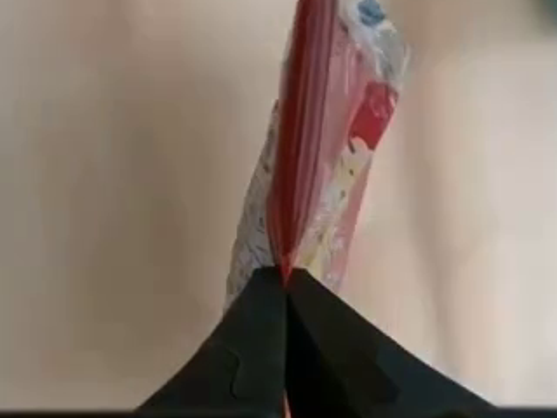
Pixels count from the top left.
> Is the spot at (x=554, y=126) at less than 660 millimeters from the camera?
Yes.
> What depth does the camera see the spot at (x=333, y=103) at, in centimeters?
About 11.6 centimeters.
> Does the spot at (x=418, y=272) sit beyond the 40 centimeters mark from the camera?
No.
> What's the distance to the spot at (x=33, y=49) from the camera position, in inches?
About 6.0 inches.
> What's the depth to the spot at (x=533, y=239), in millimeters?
About 323 millimeters.
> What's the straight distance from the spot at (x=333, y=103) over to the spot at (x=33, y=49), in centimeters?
About 9.1 centimeters.
